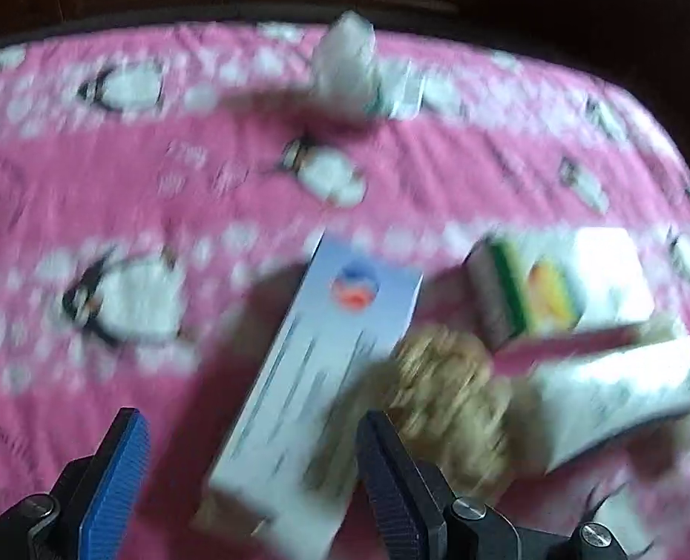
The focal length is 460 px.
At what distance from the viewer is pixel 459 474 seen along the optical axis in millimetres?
132

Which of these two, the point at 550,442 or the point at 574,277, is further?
the point at 574,277

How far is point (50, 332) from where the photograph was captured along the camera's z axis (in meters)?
0.15

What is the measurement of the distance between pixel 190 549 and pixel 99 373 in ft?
0.25

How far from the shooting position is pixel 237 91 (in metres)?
0.24

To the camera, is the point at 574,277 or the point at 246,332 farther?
the point at 574,277

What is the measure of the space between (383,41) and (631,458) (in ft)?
1.01

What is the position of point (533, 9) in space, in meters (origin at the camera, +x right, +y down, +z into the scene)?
(0.680, -0.899, 1.252)

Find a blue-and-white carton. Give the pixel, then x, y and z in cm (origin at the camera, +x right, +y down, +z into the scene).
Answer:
(317,391), at (-0.9, 3.8, 15.4)

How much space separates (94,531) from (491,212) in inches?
9.29

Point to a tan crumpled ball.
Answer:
(451, 398)

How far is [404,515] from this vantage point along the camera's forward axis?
0.08 meters

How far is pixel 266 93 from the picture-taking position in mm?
245

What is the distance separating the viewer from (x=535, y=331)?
0.18 meters

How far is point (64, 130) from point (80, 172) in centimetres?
3.4

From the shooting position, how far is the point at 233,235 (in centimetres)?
19.7

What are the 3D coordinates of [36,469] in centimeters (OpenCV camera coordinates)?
(-11.1, 7.0, 13.0)

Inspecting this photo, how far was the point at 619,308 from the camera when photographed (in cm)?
20.5

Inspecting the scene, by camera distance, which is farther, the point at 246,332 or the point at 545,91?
the point at 545,91
